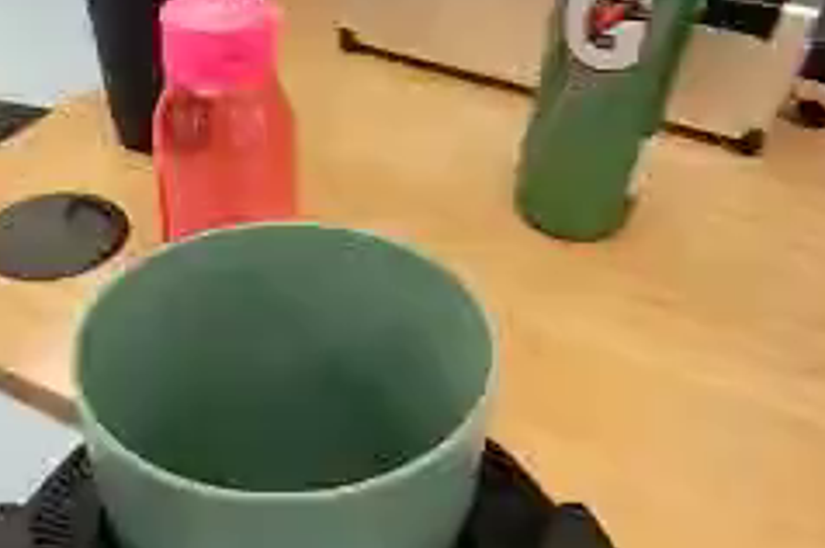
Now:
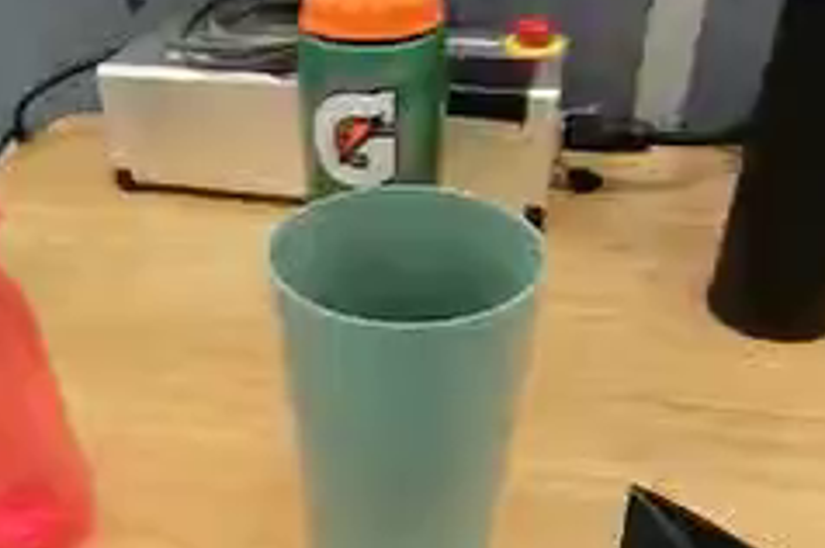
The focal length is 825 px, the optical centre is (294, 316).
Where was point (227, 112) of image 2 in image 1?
out of view
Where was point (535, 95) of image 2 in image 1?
[791, 11]
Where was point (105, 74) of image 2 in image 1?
out of view
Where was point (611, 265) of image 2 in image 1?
out of view
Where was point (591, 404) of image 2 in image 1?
[776, 321]
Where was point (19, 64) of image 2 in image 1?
out of view
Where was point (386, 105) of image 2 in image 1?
out of view
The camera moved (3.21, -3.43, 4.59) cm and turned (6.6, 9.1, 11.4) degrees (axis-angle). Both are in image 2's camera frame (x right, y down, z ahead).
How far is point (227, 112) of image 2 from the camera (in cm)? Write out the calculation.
Match in image 1: out of view, so can't triangulate
Estimated depth ≈ 61.0 cm
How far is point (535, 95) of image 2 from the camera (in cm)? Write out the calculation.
Match in image 1: (791, 11)
Lens distortion: small
With the camera's turn undone = (791, 11) rotated by (-6.6, -9.1, -11.4) degrees = (561, 63)
Shift in y = 63 - 95 = -32 px
Pixels from centre = 63 - 316 = -253 px
Depth = (focal length * move down - pixels from centre * move ahead) / shift = (825 * (-3.43) - (-253) * 4.59) / (-32) = (-2829.75 - (-1161.27)) / (-32) = -1668.48 / (-32) = 52.1 cm
